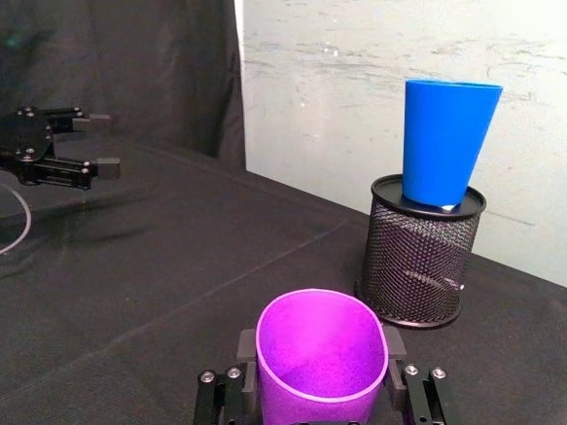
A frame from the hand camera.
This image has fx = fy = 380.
Looking through the camera, the surface at (73, 251) is about 38.4 centimetres away.
Of the surface at (129, 206) and the surface at (449, 341), the more remote from the camera is the surface at (129, 206).
In camera coordinates, the surface at (259, 339) has a depth of 14.8 centimetres.
